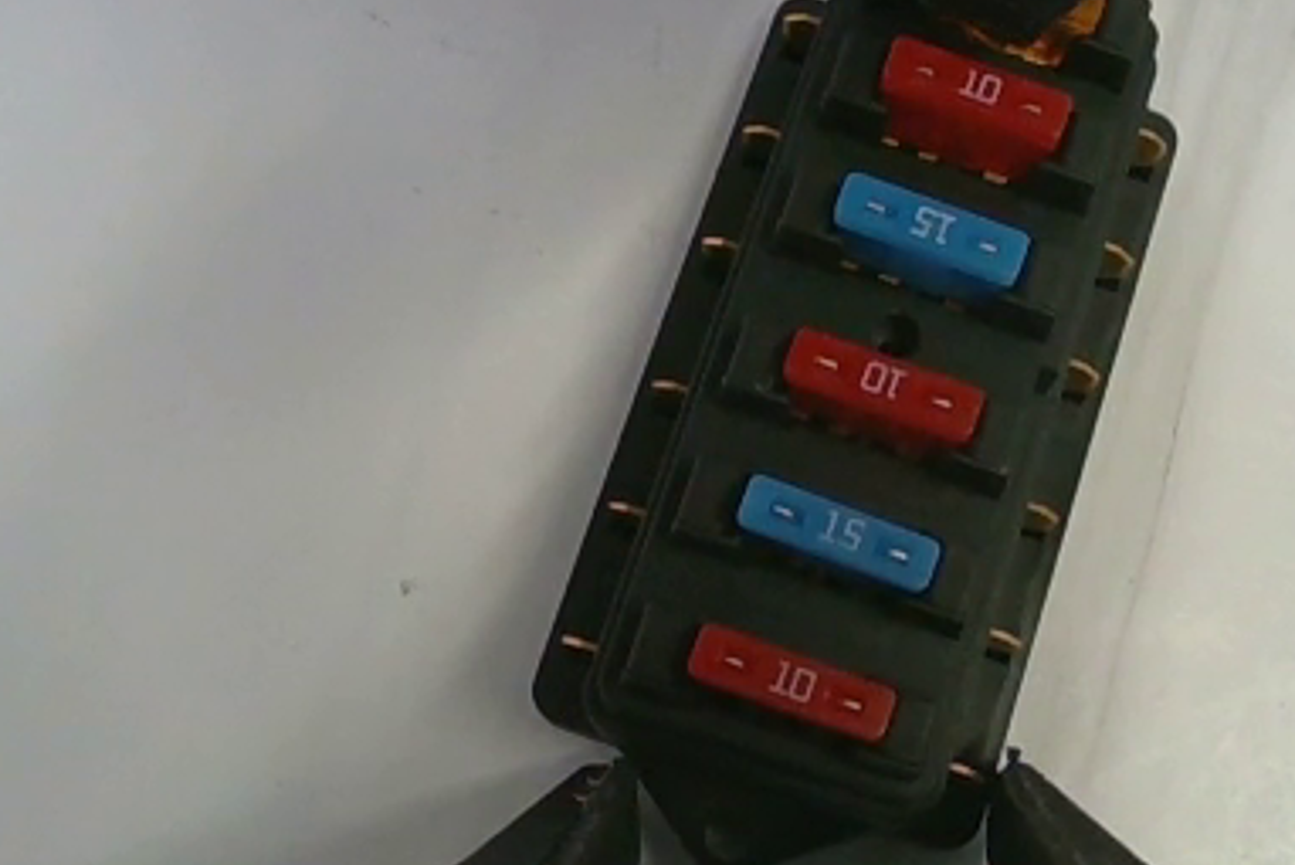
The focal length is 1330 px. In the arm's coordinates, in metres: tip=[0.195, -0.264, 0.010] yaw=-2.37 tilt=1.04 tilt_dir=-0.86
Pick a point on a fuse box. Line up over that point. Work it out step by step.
Fuse box: pixel (828, 517)
Spot straight below the gripper: (754, 782)
Gap right in the image ≈ 0.006 m
Gap up in the image ≈ 0.025 m
Image right, in the arm's axes = (cos(yaw), sin(yaw)) = (cos(-2.37), sin(-2.37)) = (-0.717, -0.697)
Image up, in the arm's axes = (-sin(yaw), cos(yaw)) = (0.697, -0.717)
Move = gap right × image right + gap up × image up = 0.006 × (-0.717, -0.697) + 0.025 × (0.697, -0.717) = (0.013, -0.022) m
New position = tip + move = (0.195, -0.264) + (0.013, -0.022) = (0.208, -0.286) m
Distance to move = √(0.013² + (-0.022)²) = 0.026 m
Lined up before moving (within 0.02 m)? 0.026 ≥ 0.02, so no
